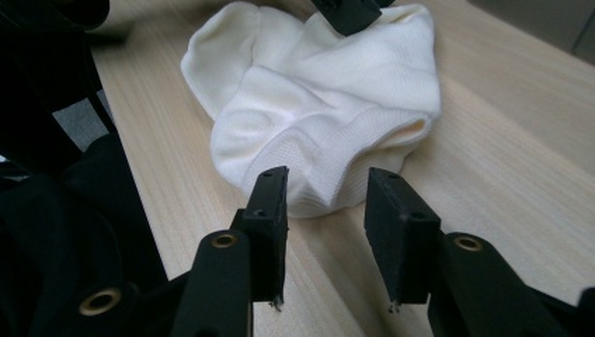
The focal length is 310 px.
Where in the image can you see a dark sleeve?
[63, 232]

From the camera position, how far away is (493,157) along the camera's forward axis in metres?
0.126

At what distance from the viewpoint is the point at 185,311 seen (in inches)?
1.95

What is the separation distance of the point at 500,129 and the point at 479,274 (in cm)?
10.0

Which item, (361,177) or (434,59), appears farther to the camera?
(434,59)

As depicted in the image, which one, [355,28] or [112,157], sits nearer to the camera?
[355,28]

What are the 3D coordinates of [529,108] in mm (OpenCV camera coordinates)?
(102, -26, 132)

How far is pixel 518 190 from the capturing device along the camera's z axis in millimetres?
117

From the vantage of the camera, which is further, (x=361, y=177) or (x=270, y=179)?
(x=361, y=177)

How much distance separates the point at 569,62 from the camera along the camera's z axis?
138 mm

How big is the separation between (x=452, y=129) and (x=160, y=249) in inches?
5.76

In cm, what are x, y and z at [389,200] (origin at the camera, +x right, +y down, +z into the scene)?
(2.3, 0.8, 7.6)

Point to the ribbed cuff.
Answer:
(330, 174)

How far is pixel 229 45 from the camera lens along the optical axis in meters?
0.178

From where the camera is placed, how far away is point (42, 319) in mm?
175

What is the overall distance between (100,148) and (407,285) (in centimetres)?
32.5

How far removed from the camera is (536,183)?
11.6 cm

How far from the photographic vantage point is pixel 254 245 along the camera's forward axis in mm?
72

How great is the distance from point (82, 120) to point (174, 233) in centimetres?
144.1
